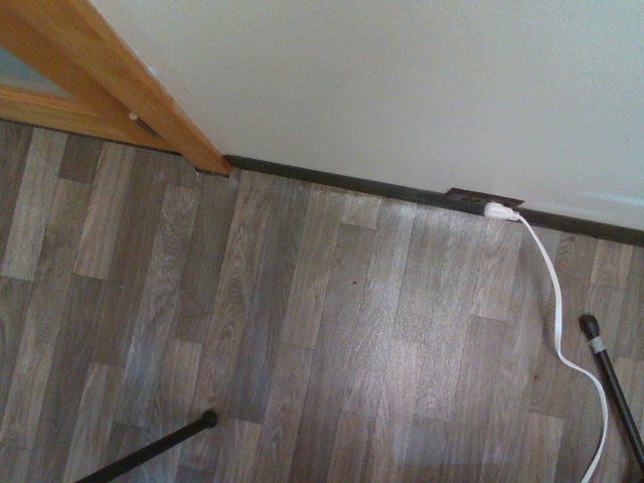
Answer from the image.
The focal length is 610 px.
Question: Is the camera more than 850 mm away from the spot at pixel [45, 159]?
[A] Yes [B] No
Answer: [A]

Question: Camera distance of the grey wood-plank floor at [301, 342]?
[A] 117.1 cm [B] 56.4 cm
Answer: [A]

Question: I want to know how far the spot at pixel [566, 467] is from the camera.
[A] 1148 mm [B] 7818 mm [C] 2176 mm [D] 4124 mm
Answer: [A]

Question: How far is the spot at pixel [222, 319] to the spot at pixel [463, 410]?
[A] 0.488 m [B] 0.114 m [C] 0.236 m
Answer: [A]

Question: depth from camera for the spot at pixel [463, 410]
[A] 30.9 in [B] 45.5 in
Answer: [B]

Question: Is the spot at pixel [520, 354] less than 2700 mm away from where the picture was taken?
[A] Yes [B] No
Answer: [A]

